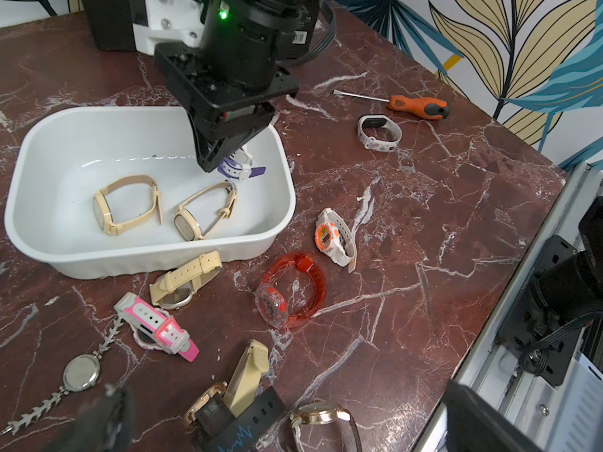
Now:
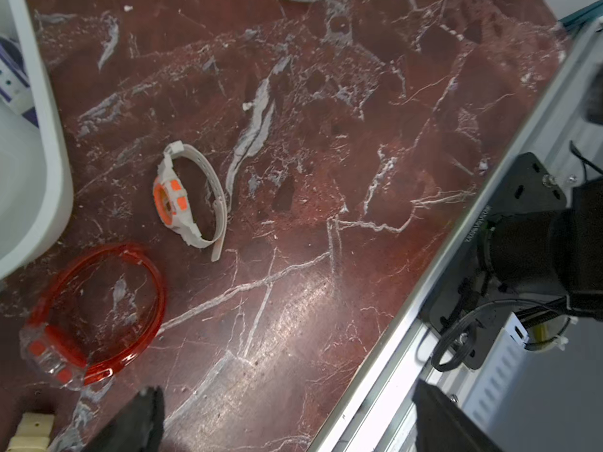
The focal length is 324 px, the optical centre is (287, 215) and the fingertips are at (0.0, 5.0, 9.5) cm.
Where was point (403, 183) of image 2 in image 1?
[464, 247]
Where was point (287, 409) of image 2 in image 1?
[405, 387]
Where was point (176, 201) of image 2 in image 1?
[333, 231]
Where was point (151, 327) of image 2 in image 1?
[313, 310]
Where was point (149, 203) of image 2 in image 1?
[311, 241]
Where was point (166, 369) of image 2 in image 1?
[322, 339]
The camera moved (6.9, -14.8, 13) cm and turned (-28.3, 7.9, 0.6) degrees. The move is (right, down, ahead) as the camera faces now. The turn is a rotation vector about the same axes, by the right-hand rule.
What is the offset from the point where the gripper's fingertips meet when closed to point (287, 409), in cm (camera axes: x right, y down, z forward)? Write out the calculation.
Same point in image 1: (405, 387)
Lens distortion: small
With the camera's turn undone = (405, 387) rotated by (28.3, -7.9, -0.6) degrees = (346, 209)
Shift in y = 209 − 409 = -200 px
Pixels from centre = 209 − 215 = -6 px
Depth = (focal length × move down − pixels from centre × move ahead) / shift = (324 × (-14.8) − (-6) × 13) / (-200) = (-4795.2 − (-78)) / (-200) = -4717.2 / (-200) = 23.6 cm
Right of the camera ≈ 0.0 cm
Down from the camera ≈ 13.2 cm
From the fingertips = (right, down, depth) − fingertips = (0.0, 13.2, 23.6) − (0.0, 5.0, 9.5) = (0.0, 8.2, 14.1) cm
Between the fingers? no
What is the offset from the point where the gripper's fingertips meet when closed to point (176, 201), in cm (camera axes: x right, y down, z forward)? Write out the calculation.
Same point in image 1: (333, 231)
Lens distortion: small
With the camera's turn undone = (333, 231) rotated by (28.3, -7.9, -0.6) degrees = (289, 61)
Shift in y = 61 − 201 = -140 px
Pixels from centre = 61 − 215 = -154 px
Depth = (focal length × move down − pixels from centre × move ahead) / shift = (324 × (-14.8) − (-154) × 13) / (-140) = (-4795.2 − (-2002)) / (-140) = -2793.2 / (-140) = 20.0 cm
Right of the camera = (x − centre x) × depth / focal length = (176 − 287) × 20.0 / 324 = -6.9 cm
Down from the camera = (y − centre y) × depth / focal length = (201 − 215) × 20.0 / 324 = -0.9 cm
From the fingertips = (right, down, depth) − fingertips = (-6.9, -0.9, 20.0) − (0.0, 5.0, 9.5) = (-6.9, -5.9, 10.5) cm
Between the fingers? no
